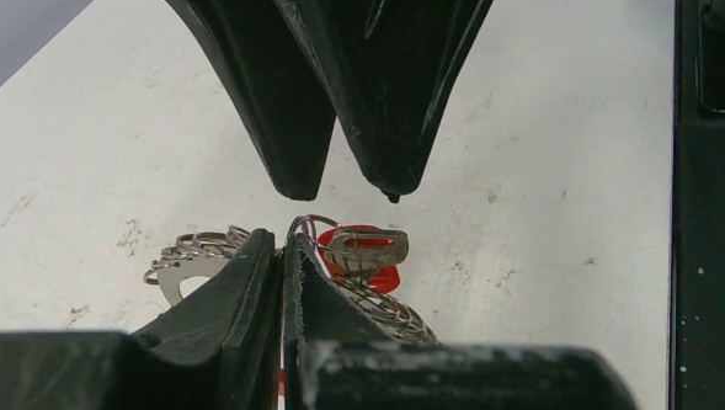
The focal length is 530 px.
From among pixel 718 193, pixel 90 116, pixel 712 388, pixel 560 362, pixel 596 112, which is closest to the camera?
pixel 560 362

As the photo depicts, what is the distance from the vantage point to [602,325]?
29.1 centimetres

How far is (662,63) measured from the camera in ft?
1.329

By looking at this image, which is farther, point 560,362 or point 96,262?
point 96,262

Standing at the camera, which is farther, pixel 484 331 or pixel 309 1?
pixel 484 331

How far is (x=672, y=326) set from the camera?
0.285m

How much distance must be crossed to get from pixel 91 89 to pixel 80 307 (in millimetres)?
294

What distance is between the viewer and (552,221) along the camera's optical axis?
0.337 metres

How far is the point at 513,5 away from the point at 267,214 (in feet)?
0.969

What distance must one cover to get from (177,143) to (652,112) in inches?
14.49

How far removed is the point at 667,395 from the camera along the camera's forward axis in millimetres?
266

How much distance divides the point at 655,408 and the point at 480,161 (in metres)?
0.176

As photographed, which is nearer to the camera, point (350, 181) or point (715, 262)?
point (715, 262)

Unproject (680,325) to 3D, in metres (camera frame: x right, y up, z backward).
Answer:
(0.156, -0.059, -0.285)

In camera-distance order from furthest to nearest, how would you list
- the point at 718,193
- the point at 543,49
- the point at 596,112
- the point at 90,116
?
1. the point at 90,116
2. the point at 543,49
3. the point at 596,112
4. the point at 718,193

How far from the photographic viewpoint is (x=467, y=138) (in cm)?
39.4

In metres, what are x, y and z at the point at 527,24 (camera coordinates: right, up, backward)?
(0.139, 0.155, -0.466)

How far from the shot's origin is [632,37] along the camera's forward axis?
0.428 m

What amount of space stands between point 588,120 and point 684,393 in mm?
187

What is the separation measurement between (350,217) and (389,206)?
0.028 m

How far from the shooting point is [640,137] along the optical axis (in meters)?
0.365

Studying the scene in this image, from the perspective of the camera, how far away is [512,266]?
323 mm

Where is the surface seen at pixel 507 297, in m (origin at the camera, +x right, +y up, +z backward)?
(0.080, -0.051, -0.310)
